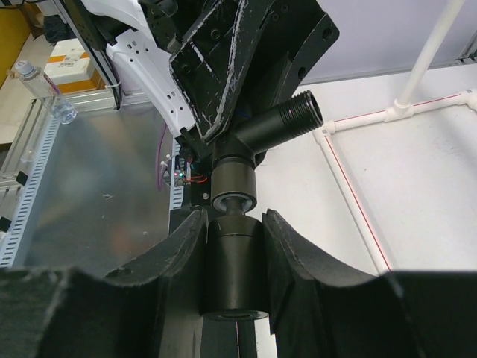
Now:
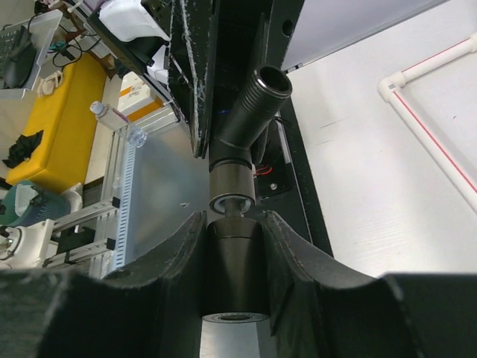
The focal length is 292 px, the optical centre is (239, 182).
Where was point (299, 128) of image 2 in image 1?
hidden
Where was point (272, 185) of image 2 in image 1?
[204, 194]
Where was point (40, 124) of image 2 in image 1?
out of view
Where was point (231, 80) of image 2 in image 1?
moved
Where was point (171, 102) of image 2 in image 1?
[114, 87]
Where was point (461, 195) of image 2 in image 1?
[360, 234]
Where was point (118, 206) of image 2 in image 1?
[23, 183]
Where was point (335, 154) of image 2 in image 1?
[267, 177]
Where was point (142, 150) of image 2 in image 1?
[67, 128]
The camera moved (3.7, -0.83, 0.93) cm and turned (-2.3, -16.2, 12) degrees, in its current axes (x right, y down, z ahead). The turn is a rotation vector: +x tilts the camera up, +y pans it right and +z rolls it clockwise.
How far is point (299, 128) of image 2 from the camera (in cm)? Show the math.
In image 1: hidden, so can't triangulate
Depth ≈ 66.5 cm
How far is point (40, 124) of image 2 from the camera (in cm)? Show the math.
In image 1: out of view, so can't triangulate
Depth ≈ 225.8 cm
